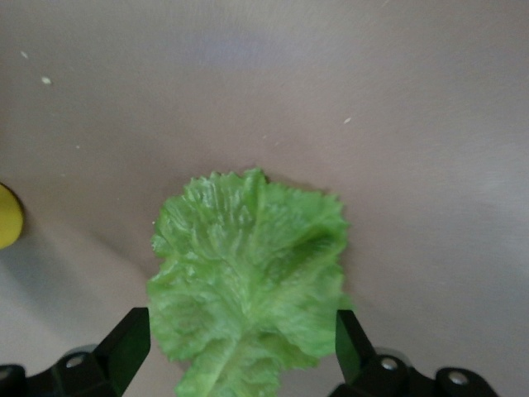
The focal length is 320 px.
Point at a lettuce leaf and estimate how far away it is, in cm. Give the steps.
Location: (246, 295)
Edge pixels: (148, 284), (342, 281)
Span in the image = sqrt((342 - 148)^2 + (284 - 281)^2) = 194 px
Actual span: about 10.6 cm
Depth = focal length * actual span / span in the image = 320 * 10.6 / 194 = 17.5 cm
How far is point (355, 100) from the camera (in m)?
0.150
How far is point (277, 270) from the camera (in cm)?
16.6
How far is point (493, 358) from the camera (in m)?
0.168
